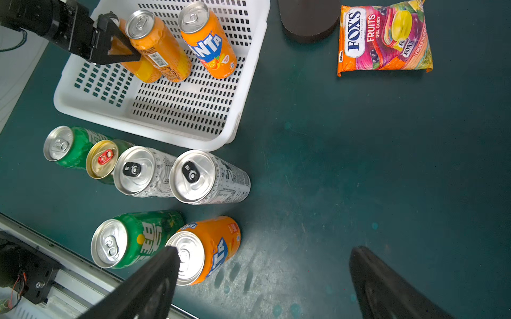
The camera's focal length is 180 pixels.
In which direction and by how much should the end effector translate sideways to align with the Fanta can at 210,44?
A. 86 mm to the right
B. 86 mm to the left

B

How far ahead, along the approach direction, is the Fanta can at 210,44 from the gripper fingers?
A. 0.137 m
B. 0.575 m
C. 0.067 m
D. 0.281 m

D

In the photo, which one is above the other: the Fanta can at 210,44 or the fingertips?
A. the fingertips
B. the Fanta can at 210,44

B

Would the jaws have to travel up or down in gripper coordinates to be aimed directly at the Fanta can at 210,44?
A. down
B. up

B

